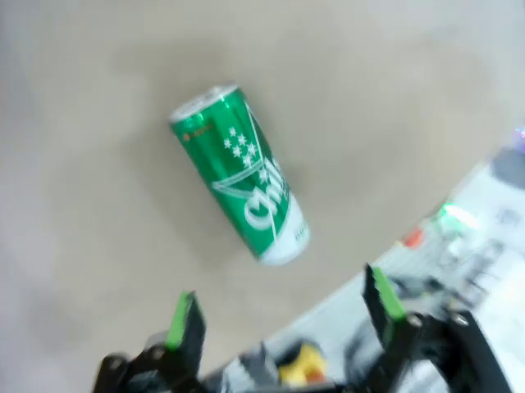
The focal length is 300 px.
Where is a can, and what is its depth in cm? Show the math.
Position in the image: (239, 172)
Edges: (213, 195), (275, 160)
Size in pixels = sqrt((275 - 213)^2 + (195 - 160)^2) = 71 px
Physical size: about 4.8 cm
Distance = focal length * physical size / size in pixels = 300 * 4.8 / 71 = 20.3 cm
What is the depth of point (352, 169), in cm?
27.9
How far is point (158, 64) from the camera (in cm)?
18.6
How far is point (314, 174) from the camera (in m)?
0.266
